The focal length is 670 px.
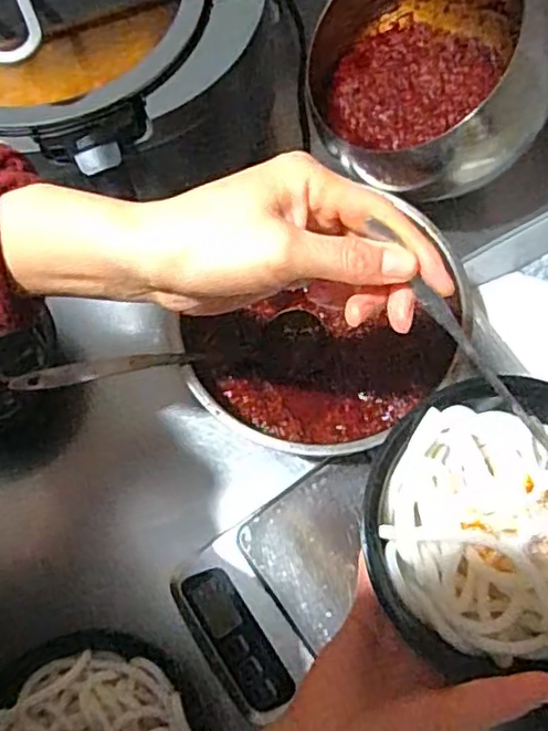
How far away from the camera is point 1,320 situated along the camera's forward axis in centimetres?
35.5

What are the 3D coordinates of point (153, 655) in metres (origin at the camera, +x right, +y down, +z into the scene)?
(-0.087, 0.212, 0.499)

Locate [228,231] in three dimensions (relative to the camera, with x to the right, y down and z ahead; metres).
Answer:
(-0.019, -0.058, 0.289)

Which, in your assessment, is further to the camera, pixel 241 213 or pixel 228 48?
pixel 228 48

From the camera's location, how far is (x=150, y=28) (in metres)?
0.541

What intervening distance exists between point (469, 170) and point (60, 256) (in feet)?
1.205

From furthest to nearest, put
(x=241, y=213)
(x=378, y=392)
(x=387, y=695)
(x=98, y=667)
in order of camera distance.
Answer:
(x=378, y=392), (x=98, y=667), (x=387, y=695), (x=241, y=213)

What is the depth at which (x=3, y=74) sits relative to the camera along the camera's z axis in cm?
51.5

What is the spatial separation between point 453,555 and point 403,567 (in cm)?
2.8

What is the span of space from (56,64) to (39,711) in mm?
479

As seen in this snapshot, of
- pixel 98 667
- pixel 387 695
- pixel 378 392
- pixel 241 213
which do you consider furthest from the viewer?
pixel 378 392

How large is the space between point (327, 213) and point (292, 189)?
0.82 inches

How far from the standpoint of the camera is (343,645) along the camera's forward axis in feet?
1.213

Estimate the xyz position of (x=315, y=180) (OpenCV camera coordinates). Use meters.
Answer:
(0.020, -0.083, 0.299)

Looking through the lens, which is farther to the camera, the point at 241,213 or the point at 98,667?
the point at 98,667

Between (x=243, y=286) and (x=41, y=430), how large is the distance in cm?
40.2

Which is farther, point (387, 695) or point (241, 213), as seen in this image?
point (387, 695)

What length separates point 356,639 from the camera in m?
0.370

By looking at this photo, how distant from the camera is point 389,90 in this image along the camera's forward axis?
614mm

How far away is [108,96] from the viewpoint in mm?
514

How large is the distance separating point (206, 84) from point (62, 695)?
1.540ft

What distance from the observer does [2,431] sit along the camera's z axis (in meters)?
0.629

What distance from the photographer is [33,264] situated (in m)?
0.328
